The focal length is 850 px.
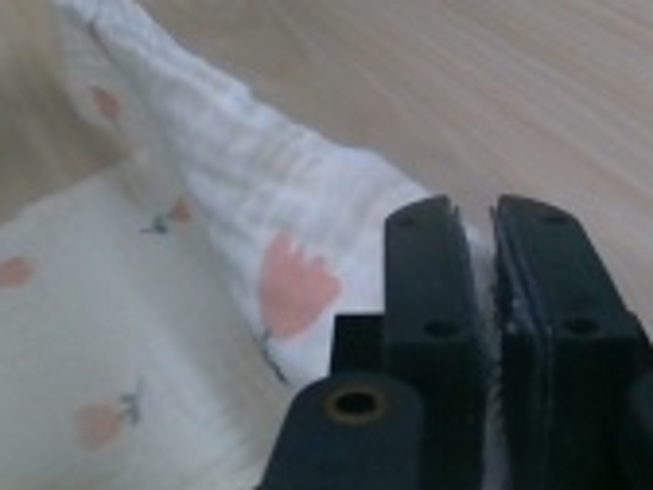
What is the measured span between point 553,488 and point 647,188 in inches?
8.19

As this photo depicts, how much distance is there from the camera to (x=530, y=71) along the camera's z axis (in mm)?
324

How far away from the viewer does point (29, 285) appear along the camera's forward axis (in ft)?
1.112

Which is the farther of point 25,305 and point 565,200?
point 25,305

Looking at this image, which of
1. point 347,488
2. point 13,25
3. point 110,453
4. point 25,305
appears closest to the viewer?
point 347,488

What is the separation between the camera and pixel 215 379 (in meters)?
0.272

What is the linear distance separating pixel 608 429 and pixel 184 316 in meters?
0.234

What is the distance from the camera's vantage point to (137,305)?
0.310m

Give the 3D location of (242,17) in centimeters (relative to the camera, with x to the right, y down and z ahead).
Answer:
(-4.2, -11.7, 43.4)

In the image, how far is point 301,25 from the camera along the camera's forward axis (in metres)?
0.408

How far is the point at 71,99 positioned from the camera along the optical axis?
0.432 meters

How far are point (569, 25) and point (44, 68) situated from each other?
0.284 metres

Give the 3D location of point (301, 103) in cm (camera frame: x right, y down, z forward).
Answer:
(-1.0, -6.1, 36.2)

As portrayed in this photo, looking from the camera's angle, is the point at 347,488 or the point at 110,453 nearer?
the point at 347,488

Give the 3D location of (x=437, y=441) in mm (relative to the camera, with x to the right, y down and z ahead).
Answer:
(10, 18, 77)

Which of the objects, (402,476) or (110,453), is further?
(110,453)

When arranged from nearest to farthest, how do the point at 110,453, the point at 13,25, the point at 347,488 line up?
the point at 347,488, the point at 110,453, the point at 13,25

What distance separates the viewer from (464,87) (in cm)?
33.1

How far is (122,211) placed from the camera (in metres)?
0.351

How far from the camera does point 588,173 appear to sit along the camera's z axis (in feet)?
0.908

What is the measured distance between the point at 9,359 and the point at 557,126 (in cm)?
21.3

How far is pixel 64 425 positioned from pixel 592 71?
224 mm
